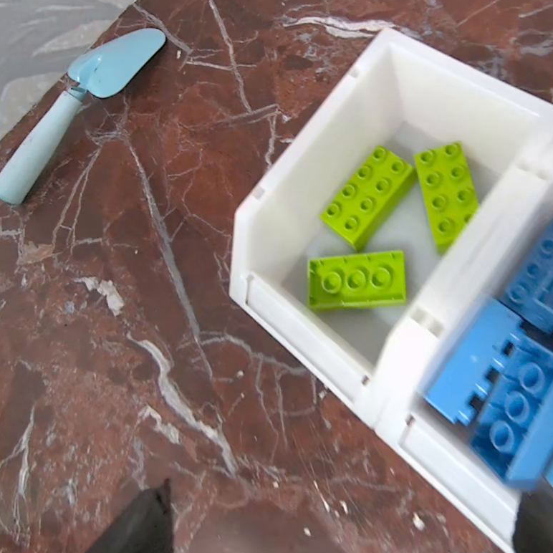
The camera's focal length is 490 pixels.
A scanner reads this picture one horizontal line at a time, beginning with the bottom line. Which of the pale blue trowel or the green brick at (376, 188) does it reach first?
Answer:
the green brick
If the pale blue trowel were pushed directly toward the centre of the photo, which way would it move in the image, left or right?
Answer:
right
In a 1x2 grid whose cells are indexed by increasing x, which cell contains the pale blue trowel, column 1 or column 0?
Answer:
column 0
